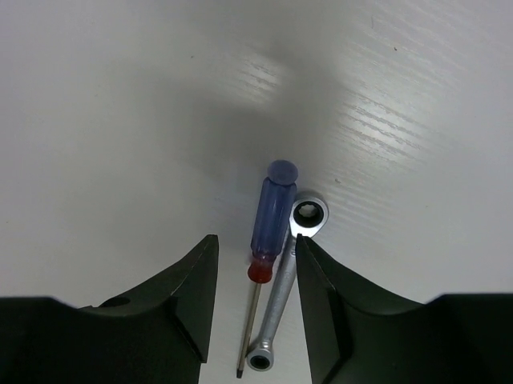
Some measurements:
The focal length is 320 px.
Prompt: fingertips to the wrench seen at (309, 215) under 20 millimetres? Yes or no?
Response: No.

